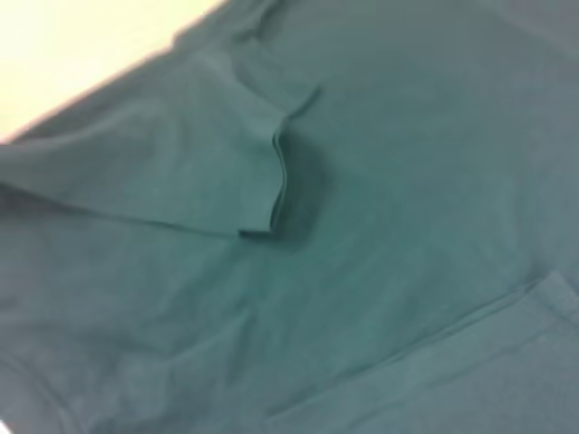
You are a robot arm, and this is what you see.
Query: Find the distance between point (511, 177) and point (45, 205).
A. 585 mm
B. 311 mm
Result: B
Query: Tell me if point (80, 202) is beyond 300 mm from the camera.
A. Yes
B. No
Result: A
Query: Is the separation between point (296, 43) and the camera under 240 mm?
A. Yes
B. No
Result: B
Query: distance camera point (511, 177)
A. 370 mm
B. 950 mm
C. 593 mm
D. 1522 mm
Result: A
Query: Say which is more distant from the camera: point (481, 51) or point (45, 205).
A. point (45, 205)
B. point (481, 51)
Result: B
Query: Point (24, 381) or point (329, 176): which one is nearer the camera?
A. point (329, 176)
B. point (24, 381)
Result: B
